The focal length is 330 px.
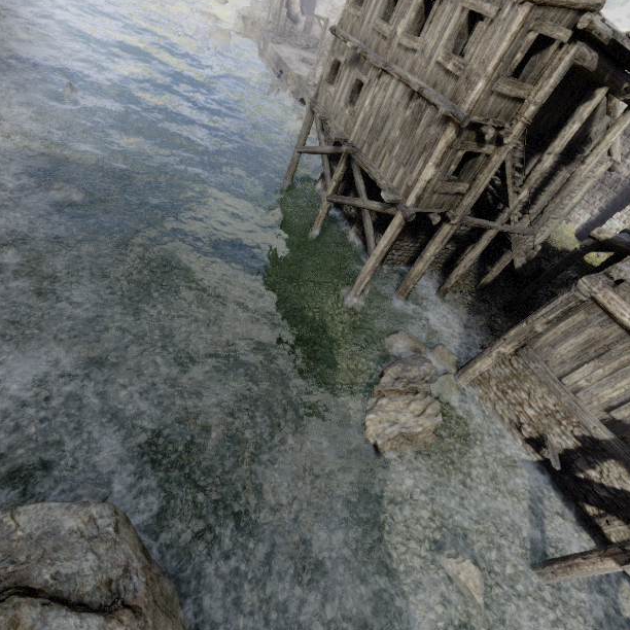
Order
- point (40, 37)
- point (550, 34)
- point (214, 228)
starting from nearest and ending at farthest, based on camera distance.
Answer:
point (550, 34)
point (214, 228)
point (40, 37)

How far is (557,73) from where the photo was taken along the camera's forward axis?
29.6 ft

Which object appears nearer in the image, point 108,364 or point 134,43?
point 108,364

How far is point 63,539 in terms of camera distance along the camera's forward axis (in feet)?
16.9

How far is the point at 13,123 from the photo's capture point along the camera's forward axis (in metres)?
14.7

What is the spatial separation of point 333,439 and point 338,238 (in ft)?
35.7

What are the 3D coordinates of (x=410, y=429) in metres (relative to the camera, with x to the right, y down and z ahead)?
(2.41, 2.92, 8.37)

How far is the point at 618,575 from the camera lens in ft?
28.0

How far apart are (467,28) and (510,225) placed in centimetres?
702

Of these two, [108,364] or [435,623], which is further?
[108,364]

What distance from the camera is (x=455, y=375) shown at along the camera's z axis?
12003 millimetres

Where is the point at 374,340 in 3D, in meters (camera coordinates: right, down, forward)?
(2.26, 0.97, 12.65)

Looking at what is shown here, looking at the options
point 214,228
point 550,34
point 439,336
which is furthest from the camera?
point 214,228

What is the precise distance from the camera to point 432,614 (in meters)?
7.09

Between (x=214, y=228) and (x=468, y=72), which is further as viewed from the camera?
(x=214, y=228)

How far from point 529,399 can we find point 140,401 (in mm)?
11229

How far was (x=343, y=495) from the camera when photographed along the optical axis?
27.4 ft

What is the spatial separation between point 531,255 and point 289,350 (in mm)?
12470

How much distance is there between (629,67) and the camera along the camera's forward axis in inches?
374

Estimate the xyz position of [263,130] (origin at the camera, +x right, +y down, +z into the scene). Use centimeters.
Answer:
(-389, -1375, 2464)

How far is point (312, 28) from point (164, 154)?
4562cm

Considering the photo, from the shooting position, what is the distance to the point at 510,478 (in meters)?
9.95

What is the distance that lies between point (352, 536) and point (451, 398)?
5657 mm
